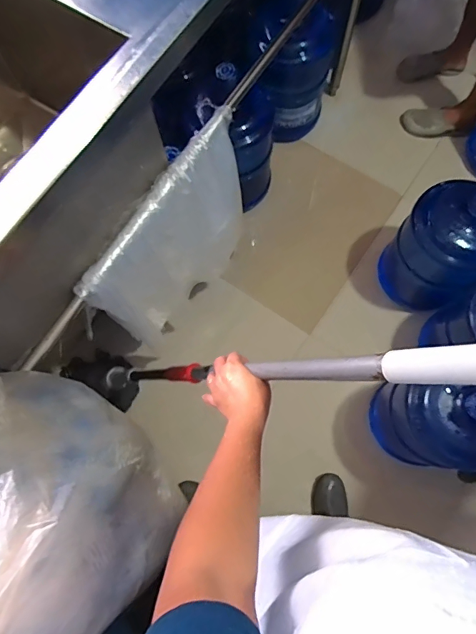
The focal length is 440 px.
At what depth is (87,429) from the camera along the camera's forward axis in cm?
71.6

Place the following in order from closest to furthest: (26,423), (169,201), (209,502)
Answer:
(209,502) → (26,423) → (169,201)

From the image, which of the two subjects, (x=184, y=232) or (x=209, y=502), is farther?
(x=184, y=232)

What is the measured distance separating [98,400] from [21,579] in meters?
0.344

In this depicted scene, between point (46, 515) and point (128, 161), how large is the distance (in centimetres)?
59.3

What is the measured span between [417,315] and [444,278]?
0.245 meters

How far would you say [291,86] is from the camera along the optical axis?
134.9 centimetres

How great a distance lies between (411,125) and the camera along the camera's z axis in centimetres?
151.7

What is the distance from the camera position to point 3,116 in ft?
3.265

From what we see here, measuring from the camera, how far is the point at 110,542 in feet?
2.247

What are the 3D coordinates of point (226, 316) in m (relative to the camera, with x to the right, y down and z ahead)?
(-0.036, -0.001, 1.420)

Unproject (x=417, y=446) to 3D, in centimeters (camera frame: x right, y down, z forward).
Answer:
(40.9, 29.6, 100.3)

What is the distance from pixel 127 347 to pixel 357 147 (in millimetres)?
1062

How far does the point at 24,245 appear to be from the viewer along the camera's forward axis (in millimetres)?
759

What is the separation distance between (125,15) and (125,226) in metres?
0.346

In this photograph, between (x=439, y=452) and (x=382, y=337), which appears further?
(x=382, y=337)

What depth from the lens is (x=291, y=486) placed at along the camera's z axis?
6.454ft

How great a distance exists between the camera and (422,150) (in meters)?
1.505

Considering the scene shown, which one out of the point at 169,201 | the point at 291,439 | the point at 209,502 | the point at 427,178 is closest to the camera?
the point at 209,502

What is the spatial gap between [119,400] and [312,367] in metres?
0.875

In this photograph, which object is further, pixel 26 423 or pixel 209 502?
pixel 26 423

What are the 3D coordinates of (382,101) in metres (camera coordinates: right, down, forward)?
(0.512, -0.762, 1.554)

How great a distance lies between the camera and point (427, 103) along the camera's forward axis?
1547 millimetres
